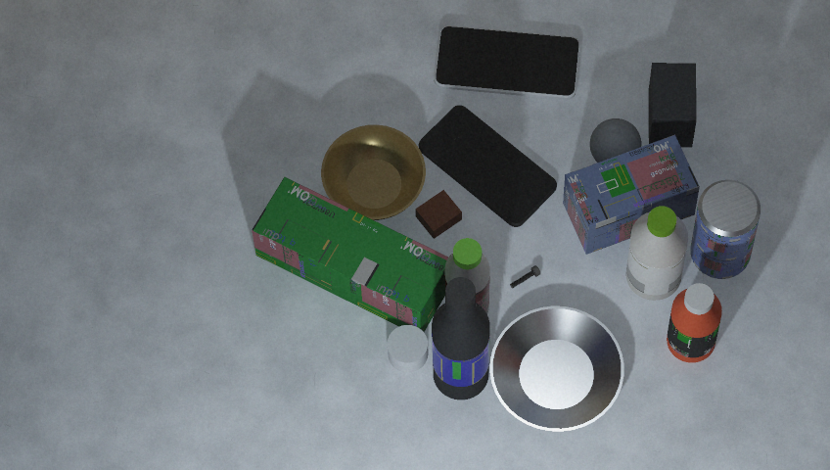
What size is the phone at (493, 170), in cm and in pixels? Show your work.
True span ≈ 15.0 cm
Edge pixels: (437, 124), (538, 207)
Apparent span = √((538 − 437)² + (207 − 124)²) = 131 px
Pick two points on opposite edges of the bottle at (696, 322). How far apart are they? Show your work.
True span ≈ 5.2 cm
Edge pixels: (669, 317), (718, 327)
Apparent span = √((718 − 669)² + (327 − 317)²) = 50 px
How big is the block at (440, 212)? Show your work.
True span ≈ 4.2 cm
Edge pixels: (422, 225), (454, 203)
Apparent span = √((454 − 422)² + (225 − 203)²) = 39 px
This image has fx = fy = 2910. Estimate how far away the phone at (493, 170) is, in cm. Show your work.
Distance from the camera = focal length × true span / apparent span = 2910 × 15.0 / 131 = 333.2 cm
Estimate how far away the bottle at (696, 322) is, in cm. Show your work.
Distance from the camera = focal length × true span / apparent span = 2910 × 5.2 / 50 = 302.6 cm
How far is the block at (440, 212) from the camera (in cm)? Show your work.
Distance from the camera = focal length × true span / apparent span = 2910 × 4.2 / 39 = 313.4 cm
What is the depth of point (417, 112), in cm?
324.3
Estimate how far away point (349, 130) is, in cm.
319.6
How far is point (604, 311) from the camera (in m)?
3.14
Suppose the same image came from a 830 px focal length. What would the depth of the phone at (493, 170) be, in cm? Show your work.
Distance from the camera = focal length × true span / apparent span = 830 × 15.0 / 131 = 95.0 cm
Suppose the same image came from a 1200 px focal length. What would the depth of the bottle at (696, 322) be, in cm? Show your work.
Distance from the camera = focal length × true span / apparent span = 1200 × 5.2 / 50 = 124.8 cm
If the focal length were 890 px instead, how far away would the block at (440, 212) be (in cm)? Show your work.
Distance from the camera = focal length × true span / apparent span = 890 × 4.2 / 39 = 95.8 cm
